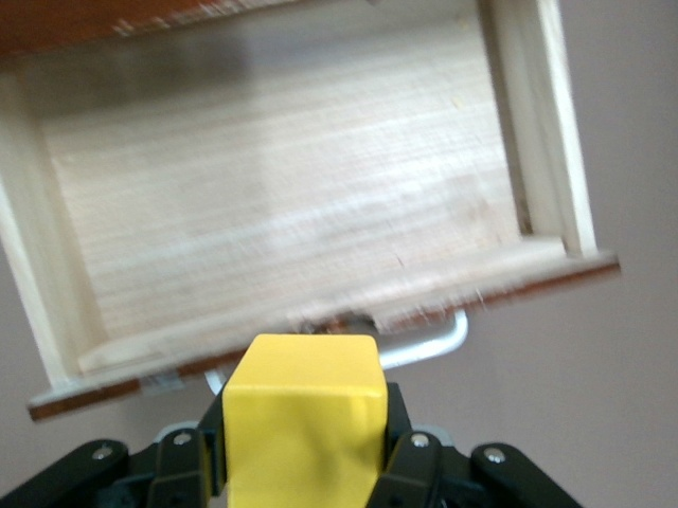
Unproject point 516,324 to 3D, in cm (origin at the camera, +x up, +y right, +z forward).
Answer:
(-7.0, 17.8, 41.7)

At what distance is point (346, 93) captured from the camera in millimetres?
271

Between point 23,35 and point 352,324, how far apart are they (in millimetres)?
203

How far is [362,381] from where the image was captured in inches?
5.03

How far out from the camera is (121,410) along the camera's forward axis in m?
0.39

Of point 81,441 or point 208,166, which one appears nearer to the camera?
point 208,166

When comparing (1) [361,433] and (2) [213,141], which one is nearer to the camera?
(1) [361,433]

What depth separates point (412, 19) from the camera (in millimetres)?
270

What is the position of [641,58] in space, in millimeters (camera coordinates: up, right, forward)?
(203, 308, 418)

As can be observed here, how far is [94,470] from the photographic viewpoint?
0.332ft

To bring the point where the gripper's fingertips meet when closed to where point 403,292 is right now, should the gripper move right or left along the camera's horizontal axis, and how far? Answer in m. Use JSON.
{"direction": "right", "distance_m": 0.048}

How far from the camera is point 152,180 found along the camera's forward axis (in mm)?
266

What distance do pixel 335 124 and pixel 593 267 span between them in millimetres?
179

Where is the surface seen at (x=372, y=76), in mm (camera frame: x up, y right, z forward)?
(119, 20, 272)

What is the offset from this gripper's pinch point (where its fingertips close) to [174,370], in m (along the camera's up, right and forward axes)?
(-0.001, -0.077, 0.050)

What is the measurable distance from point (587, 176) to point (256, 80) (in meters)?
0.34

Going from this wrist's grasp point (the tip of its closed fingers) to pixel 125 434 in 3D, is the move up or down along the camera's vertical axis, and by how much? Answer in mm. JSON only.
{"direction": "down", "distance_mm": 114}

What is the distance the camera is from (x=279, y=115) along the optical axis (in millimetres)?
269

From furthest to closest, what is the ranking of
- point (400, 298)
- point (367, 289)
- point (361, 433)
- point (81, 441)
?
1. point (81, 441)
2. point (367, 289)
3. point (400, 298)
4. point (361, 433)

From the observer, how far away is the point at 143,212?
0.27 m

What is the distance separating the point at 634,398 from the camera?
0.43m

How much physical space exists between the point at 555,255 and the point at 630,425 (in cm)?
30.5

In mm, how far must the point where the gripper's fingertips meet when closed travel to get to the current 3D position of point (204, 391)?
273

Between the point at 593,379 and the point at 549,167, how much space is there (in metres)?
0.28

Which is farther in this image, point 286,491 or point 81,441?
point 81,441

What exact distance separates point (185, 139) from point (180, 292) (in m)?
0.10

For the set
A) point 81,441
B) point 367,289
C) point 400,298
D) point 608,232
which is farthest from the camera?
point 608,232
